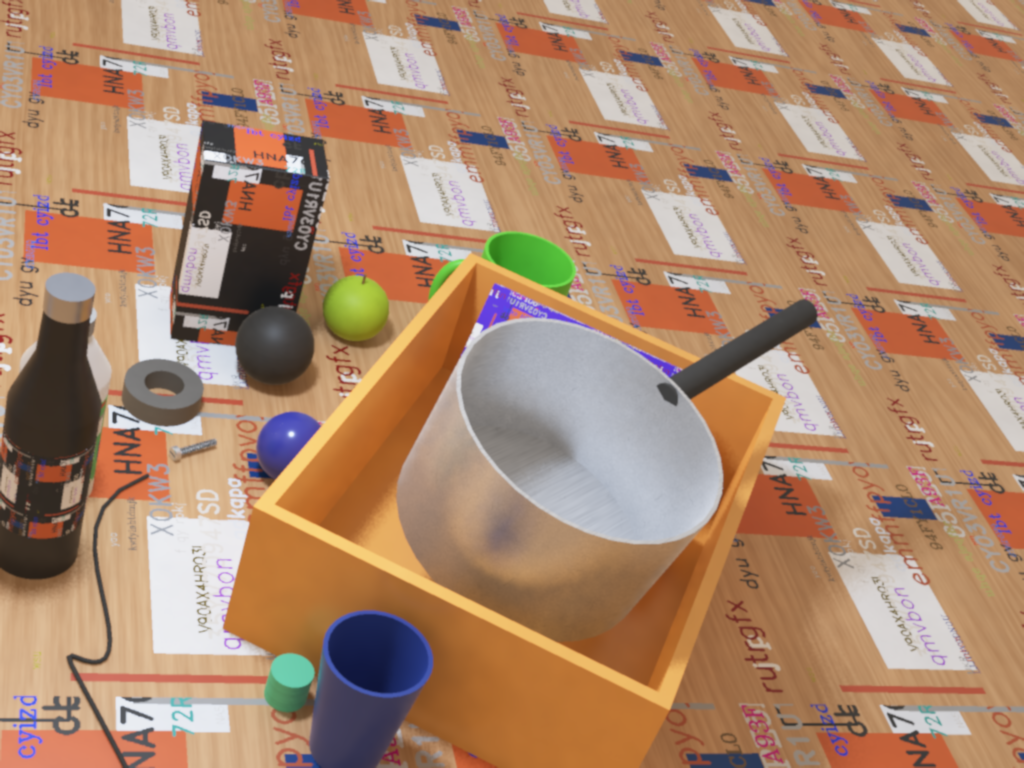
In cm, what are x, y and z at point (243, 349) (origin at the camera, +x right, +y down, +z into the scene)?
(-22.3, -2.9, 123.9)

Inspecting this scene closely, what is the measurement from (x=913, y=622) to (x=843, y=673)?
0.11 meters

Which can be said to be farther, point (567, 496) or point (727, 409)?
point (727, 409)

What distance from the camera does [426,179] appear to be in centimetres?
162.6

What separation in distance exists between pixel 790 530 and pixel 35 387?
26.76 inches

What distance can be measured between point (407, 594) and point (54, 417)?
253mm

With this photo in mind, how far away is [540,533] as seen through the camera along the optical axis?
3.080ft

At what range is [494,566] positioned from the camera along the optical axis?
0.97 meters

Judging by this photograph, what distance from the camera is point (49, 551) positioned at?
1023 mm

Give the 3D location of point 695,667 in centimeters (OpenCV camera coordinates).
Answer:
(14.2, 22.0, 115.6)

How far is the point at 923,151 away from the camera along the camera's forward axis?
2.09 metres

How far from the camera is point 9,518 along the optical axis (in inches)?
39.56

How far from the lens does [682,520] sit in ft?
3.46

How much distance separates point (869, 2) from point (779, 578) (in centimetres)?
154.3

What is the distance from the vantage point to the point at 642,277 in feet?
5.23

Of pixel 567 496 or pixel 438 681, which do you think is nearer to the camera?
pixel 438 681

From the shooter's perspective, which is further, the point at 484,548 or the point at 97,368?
the point at 97,368
